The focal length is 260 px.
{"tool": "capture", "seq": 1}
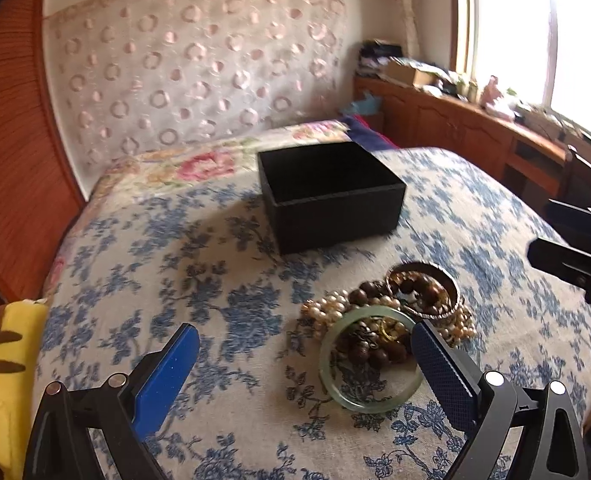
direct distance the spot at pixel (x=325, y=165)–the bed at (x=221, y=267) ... 184 millimetres
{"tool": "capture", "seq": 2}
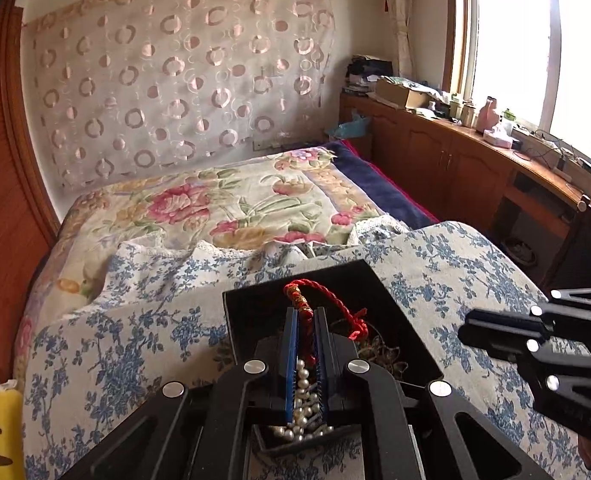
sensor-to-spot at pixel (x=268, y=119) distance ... 1868 millimetres
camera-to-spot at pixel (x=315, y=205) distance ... 946 millimetres
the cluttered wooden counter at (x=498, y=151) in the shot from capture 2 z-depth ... 924 millimetres
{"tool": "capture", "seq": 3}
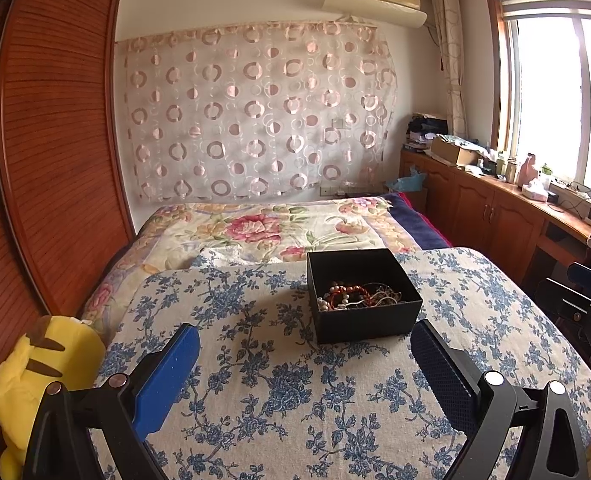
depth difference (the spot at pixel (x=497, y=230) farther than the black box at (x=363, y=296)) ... 868 millimetres
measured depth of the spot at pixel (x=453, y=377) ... 65 millimetres
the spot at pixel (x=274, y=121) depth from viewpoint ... 1946 millimetres
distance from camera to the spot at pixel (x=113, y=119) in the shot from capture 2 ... 1369 millimetres
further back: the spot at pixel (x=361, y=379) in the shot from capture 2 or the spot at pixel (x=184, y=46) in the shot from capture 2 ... the spot at pixel (x=184, y=46) in the shot from capture 2
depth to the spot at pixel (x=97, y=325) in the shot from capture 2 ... 227 millimetres
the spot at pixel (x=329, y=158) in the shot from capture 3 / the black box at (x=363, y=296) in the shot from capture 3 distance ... 1964 millimetres
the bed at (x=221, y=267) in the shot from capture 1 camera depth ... 242 millimetres
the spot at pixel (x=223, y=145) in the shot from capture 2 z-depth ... 1870 millimetres
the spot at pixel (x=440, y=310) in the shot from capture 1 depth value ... 164 millimetres
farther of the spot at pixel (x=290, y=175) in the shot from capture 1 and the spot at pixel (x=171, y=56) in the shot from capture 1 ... the spot at pixel (x=171, y=56) in the shot from capture 1
